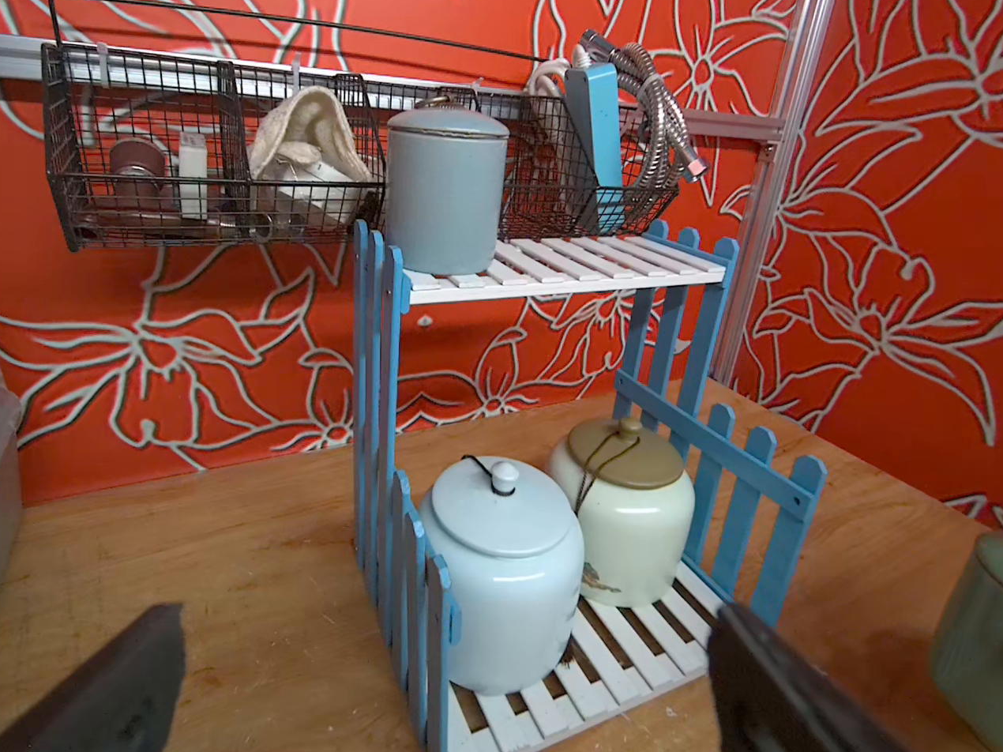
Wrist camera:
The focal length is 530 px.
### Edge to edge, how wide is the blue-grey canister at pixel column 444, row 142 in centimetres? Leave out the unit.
7.1

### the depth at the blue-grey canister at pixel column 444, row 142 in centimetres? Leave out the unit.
31.1

